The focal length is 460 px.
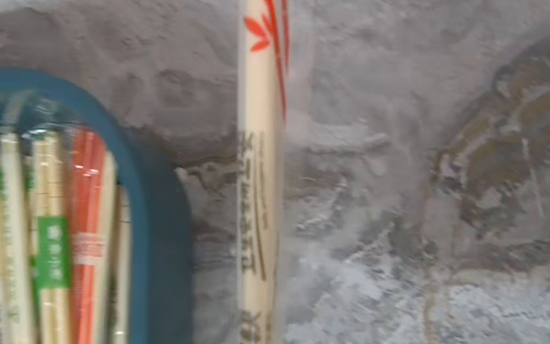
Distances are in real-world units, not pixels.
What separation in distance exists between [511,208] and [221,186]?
4.40 inches

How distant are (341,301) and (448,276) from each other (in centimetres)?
4.1

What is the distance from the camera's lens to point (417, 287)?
0.18 meters

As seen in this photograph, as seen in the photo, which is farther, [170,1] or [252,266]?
[170,1]

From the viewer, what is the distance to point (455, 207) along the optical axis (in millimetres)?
175

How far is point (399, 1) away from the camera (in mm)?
186

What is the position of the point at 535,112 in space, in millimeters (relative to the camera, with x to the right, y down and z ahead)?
(94, -20, 172)

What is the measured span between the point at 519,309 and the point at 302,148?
0.10m

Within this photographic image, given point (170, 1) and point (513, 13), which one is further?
point (170, 1)

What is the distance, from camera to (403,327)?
0.577ft

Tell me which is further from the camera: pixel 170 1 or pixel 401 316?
pixel 170 1

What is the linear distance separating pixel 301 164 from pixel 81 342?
0.358 ft

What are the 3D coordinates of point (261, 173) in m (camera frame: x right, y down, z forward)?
(-0.003, 0.000, 0.087)

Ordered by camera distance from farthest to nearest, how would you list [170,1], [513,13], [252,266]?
[170,1] > [513,13] > [252,266]

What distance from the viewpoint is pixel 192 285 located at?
0.629 ft

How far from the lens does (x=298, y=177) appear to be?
0.621 ft

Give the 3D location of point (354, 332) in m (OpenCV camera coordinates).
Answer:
(0.030, 0.058, 0.180)

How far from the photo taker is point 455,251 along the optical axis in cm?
17.4

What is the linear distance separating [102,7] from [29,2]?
0.136 feet

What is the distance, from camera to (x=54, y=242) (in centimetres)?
18.4

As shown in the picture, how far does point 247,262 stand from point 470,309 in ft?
0.39

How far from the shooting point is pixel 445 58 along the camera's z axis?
180 mm

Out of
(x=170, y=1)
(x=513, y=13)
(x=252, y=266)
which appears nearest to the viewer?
(x=252, y=266)
